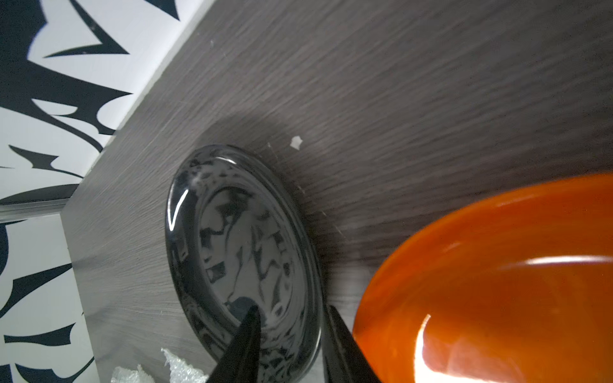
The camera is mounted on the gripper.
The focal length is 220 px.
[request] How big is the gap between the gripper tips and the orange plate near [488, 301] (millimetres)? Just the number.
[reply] 69
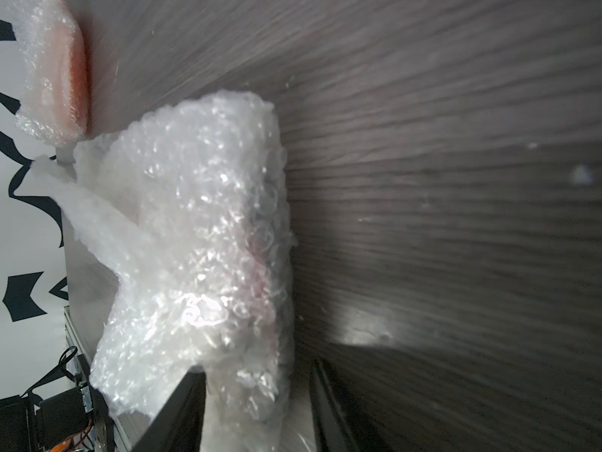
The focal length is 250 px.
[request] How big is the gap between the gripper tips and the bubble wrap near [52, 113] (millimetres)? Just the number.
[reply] 358
